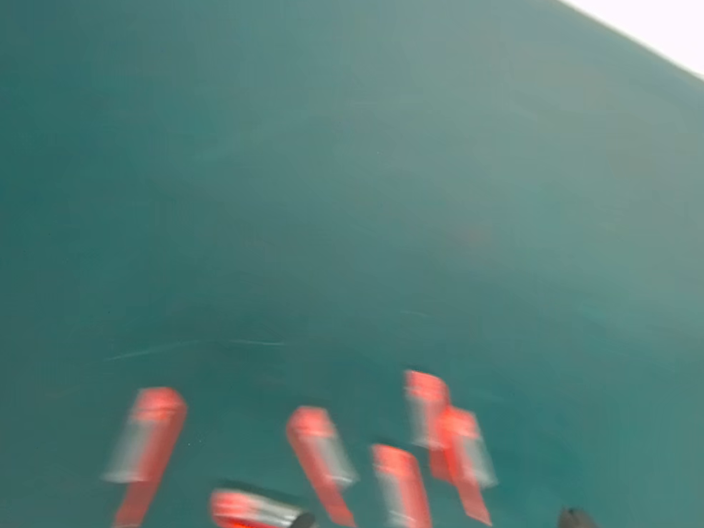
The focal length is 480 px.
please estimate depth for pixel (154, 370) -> The estimated depth of pixel (154, 370) from the camera is 9.2 inches.
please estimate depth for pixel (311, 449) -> The estimated depth of pixel (311, 449) from the camera is 9.1 inches.
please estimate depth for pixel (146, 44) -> The estimated depth of pixel (146, 44) from the camera is 12.2 inches.
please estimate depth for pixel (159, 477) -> The estimated depth of pixel (159, 477) from the camera is 8.6 inches.
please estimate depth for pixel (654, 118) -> The estimated depth of pixel (654, 118) from the camera is 15.7 inches.
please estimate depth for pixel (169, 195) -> The estimated depth of pixel (169, 195) from the camera is 10.7 inches.
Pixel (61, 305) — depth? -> The z-distance from the camera to pixel (61, 305) is 9.4 inches.
